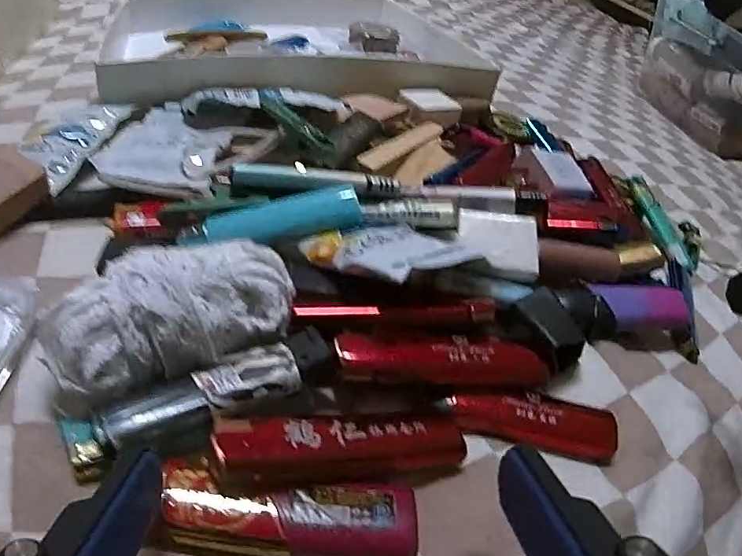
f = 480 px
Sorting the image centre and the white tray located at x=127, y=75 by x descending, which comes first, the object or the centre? the centre
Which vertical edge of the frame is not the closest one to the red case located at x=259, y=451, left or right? right
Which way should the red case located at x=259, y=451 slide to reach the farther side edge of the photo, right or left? right
